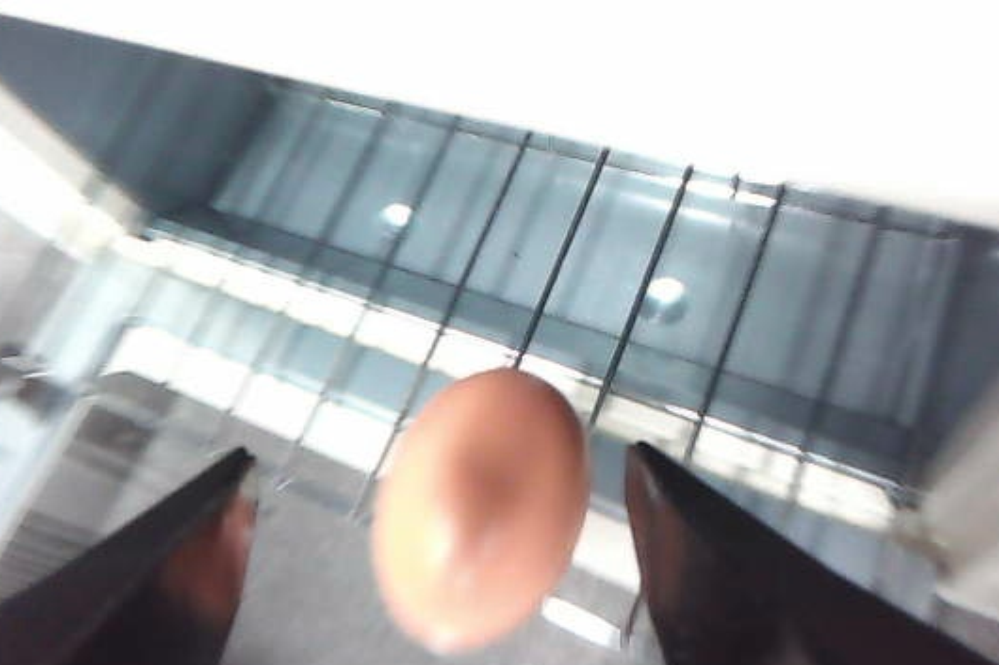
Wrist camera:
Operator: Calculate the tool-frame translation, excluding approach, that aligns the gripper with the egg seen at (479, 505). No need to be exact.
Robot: 0.01m right, then 0.03m down
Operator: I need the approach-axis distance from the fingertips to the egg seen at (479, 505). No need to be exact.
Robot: approx. 0.03m
